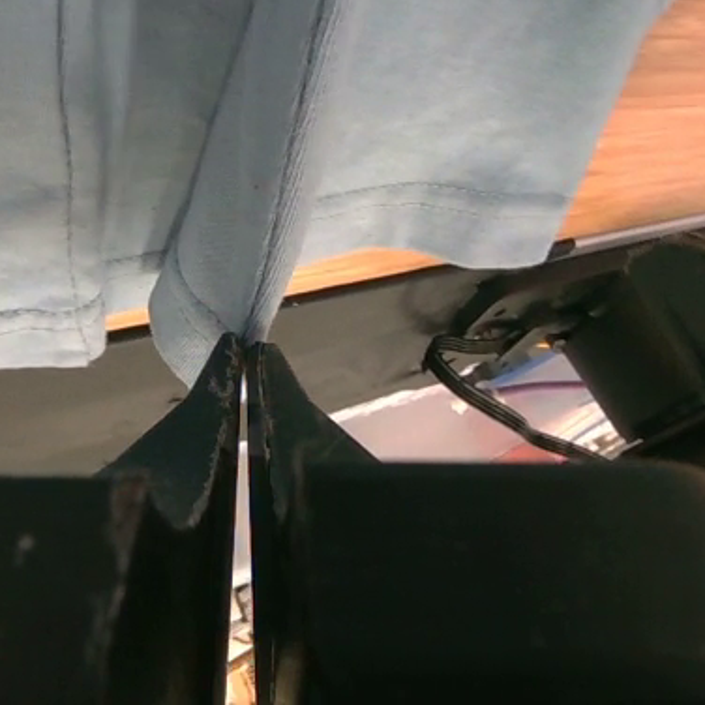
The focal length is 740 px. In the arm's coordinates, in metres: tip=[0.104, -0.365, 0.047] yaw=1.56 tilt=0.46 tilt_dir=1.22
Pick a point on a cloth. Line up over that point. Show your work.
Cloth: at (14, 68)
Where the gripper would land: (228, 309)
Error right in the image ≈ -0.024 m
Error up in the image ≈ 0.058 m
Image right, in the arm's axes = (cos(yaw), sin(yaw)) = (cos(1.56), sin(1.56)) = (0.011, 1.000)
Image up, in the arm's axes = (-sin(yaw), cos(yaw)) = (-1.000, 0.011)
Move = error right * image right + error up * image up = -0.024 * (0.011, 1.000) + 0.058 * (-1.000, 0.011) = (-0.058, -0.023) m
Goal = tip + move = (0.104, -0.365) + (-0.058, -0.023) = (0.046, -0.388) m
Distance to move = sqrt((-0.058)^2 + (-0.023)^2) = 0.062 m
Already lined up (within 0.02 m)? 0.062 >= 0.02, so no
